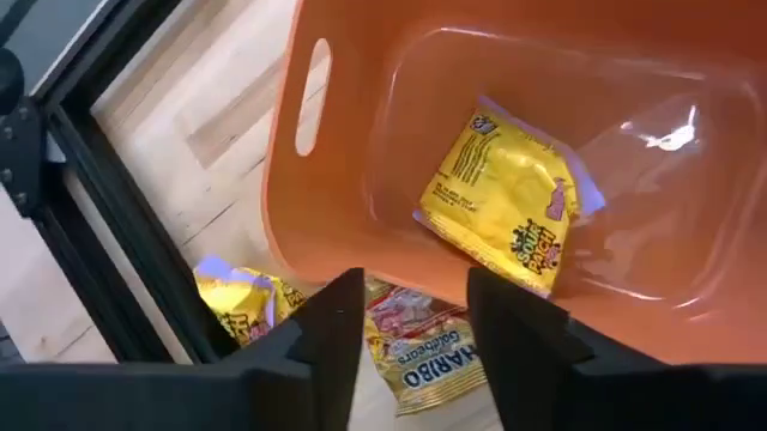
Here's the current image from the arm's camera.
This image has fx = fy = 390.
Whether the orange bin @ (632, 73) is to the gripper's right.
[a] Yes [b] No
a

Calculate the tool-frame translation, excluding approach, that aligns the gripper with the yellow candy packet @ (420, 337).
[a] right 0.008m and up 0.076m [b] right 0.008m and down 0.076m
b

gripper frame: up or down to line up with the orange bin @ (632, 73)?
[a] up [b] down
a

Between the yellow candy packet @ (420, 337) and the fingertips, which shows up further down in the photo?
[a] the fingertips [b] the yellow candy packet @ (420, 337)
b

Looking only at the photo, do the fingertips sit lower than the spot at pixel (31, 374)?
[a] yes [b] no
b

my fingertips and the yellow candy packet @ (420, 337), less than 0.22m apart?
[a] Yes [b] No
a

